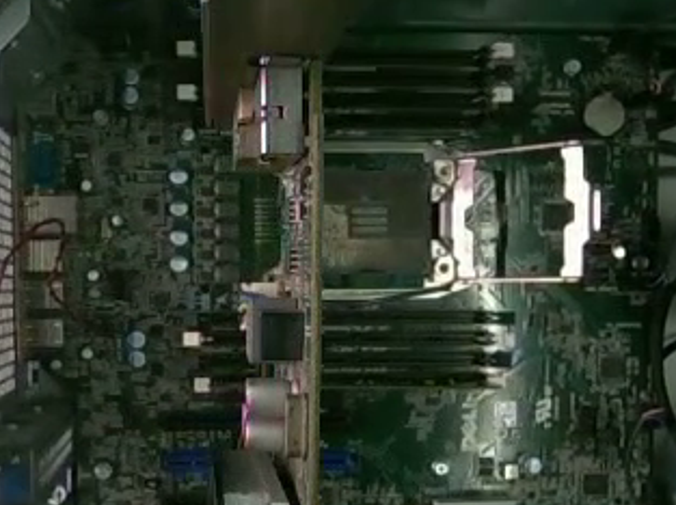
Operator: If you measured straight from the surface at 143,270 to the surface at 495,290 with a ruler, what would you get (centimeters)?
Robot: Close to 17.0 cm.
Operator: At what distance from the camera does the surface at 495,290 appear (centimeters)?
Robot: It's 42.4 cm away.
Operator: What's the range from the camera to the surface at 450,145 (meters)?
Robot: Depth: 0.423 m.
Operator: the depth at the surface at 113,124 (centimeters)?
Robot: 40.1 cm from the camera.
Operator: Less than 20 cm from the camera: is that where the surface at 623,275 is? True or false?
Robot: false
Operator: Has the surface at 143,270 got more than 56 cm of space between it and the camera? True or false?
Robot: false
